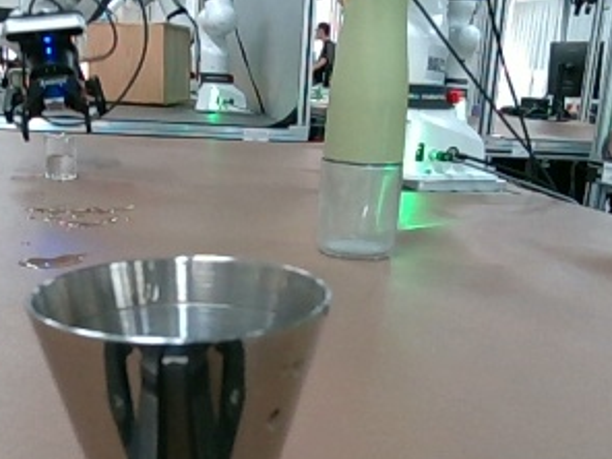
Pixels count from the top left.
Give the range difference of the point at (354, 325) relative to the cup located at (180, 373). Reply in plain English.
From the camera, the point at (354, 325) is more distant than the cup located at (180, 373) by 41.0 cm.

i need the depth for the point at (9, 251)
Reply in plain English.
The distance between the camera and the point at (9, 251) comes out to 64.4 cm.

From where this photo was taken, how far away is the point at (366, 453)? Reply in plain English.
Seen from the camera, the point at (366, 453) lies at a depth of 33.4 cm.

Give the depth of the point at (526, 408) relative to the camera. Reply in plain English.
In camera coordinates, the point at (526, 408) has a depth of 39.6 cm.

